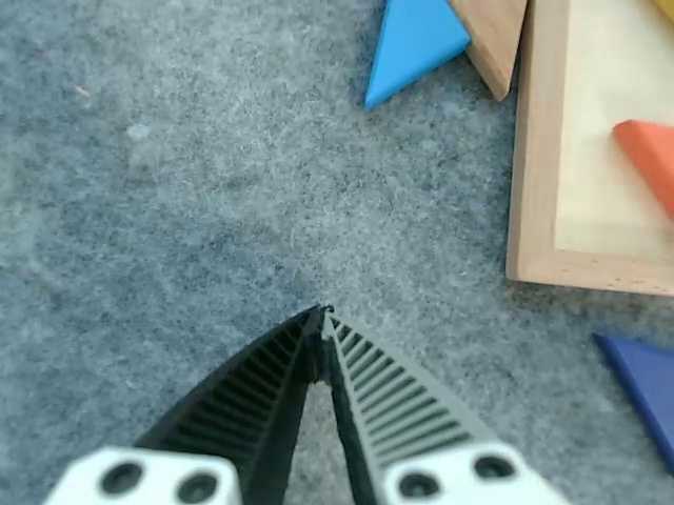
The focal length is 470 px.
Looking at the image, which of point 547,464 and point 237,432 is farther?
point 547,464

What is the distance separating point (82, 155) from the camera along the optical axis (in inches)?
5.27

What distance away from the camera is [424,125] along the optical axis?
13.8 cm

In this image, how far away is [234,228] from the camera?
135 millimetres

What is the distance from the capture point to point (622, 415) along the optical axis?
13.5cm

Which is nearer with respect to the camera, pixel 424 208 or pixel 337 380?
pixel 337 380

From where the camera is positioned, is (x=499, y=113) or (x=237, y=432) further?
(x=499, y=113)

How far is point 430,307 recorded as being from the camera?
0.135 meters

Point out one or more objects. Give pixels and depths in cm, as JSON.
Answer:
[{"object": "plain wooden triangle", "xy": [495, 36], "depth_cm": 13.0}, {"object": "tray", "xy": [537, 158], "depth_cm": 13.0}, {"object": "light blue triangle", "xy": [416, 43], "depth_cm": 13.0}]

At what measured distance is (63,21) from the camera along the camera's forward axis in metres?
0.135

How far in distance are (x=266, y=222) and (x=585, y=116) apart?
0.096m

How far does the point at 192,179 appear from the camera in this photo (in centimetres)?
13.5

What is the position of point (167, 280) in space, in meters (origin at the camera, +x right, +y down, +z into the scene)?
(-0.047, 0.008, 0.134)

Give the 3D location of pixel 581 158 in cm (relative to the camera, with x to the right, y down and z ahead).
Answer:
(7.0, -2.7, 13.6)

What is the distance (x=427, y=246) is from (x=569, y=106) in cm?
5.7

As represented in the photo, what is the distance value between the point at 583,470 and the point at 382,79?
0.401 feet

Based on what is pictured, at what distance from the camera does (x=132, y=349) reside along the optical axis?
0.436 feet
